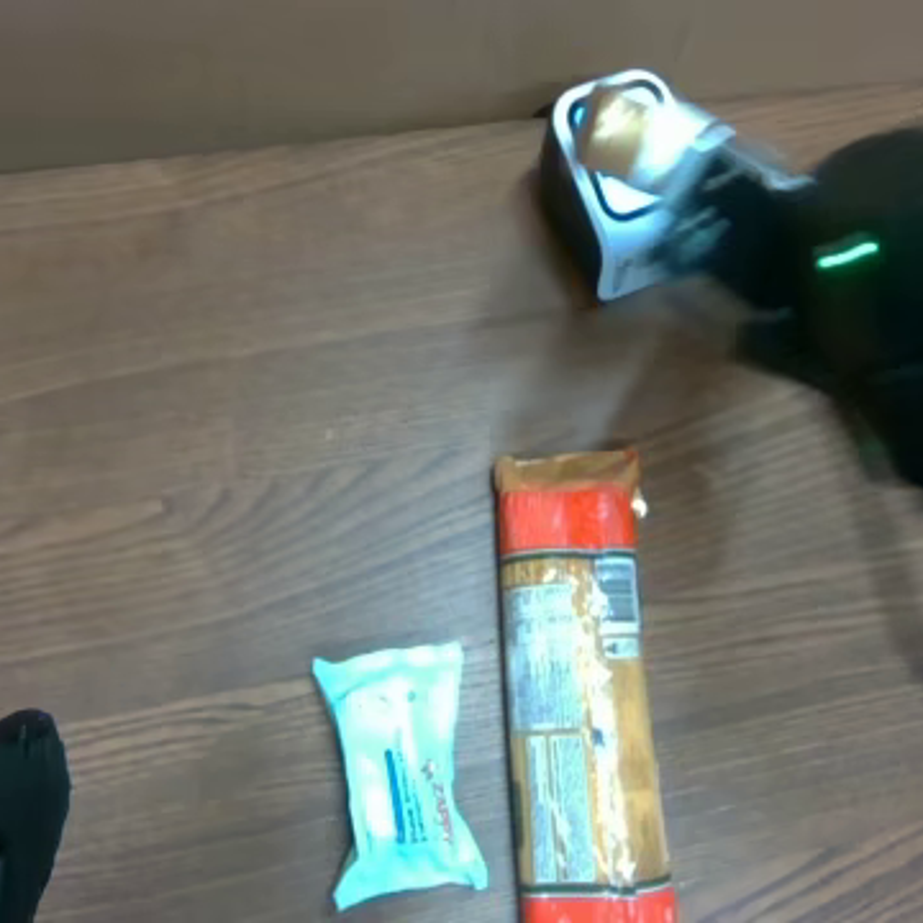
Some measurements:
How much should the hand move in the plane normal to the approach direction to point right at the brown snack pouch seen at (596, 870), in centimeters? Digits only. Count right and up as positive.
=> 5.4, -31.0
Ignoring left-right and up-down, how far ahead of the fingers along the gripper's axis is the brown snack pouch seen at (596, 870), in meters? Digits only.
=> 0.226
